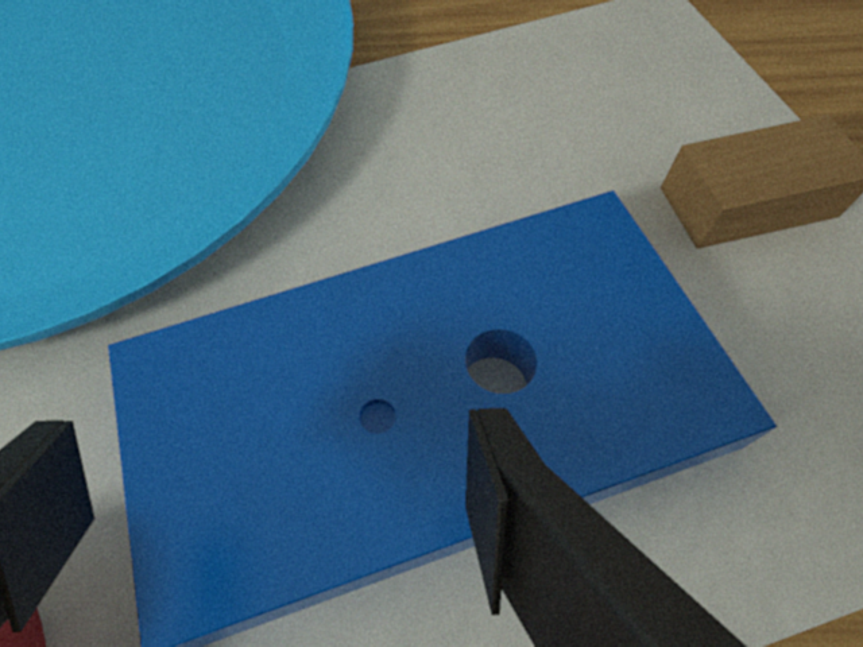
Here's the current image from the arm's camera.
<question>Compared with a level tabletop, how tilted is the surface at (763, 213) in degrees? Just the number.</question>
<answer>90</answer>
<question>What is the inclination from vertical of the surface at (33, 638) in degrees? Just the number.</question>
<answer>0</answer>
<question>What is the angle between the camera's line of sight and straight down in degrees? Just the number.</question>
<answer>29</answer>
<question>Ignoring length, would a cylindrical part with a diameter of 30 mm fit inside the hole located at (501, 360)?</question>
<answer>No</answer>
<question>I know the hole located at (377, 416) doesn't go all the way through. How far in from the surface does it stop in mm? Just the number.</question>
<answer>3</answer>
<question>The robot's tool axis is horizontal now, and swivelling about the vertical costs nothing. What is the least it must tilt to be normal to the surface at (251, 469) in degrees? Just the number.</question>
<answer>90</answer>
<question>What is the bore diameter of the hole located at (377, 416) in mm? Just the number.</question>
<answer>10</answer>
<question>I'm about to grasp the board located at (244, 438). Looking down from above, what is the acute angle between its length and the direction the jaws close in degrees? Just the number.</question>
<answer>17</answer>
